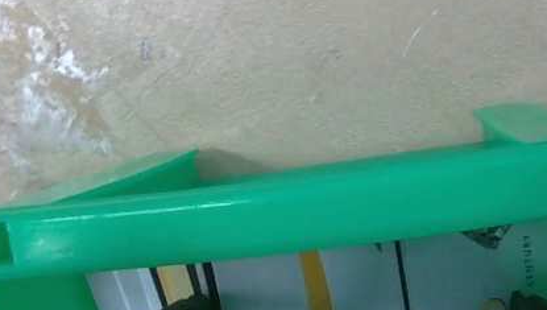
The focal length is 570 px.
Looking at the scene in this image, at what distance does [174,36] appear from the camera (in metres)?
0.165

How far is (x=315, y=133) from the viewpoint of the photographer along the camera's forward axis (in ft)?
0.527

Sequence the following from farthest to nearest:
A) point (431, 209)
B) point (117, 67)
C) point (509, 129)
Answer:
point (117, 67) > point (509, 129) > point (431, 209)

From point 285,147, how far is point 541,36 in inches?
2.98

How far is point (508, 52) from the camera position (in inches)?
5.75

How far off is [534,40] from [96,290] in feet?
0.465

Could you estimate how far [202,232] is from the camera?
3.77 inches

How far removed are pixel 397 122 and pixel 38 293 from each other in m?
0.104

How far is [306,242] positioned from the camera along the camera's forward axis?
0.093 metres

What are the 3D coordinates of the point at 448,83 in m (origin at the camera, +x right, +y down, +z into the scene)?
(0.048, -0.019, 0.151)

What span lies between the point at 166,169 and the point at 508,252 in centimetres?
9.5

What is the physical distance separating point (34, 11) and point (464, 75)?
120 mm

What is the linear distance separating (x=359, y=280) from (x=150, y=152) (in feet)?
0.229

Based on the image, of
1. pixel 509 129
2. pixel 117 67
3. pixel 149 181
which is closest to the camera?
pixel 509 129

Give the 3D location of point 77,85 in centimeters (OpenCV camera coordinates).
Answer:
(-5.4, -1.9, 17.3)

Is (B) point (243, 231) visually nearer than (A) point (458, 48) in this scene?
Yes

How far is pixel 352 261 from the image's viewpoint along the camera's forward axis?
15.7 centimetres

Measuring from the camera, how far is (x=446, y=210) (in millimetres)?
87

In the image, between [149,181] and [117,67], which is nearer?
[149,181]

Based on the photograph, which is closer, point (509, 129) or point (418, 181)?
point (418, 181)

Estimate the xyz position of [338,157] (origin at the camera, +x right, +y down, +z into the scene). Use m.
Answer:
(0.018, 0.001, 0.160)

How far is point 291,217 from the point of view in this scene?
93 mm

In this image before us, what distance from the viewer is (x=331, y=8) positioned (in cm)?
15.5
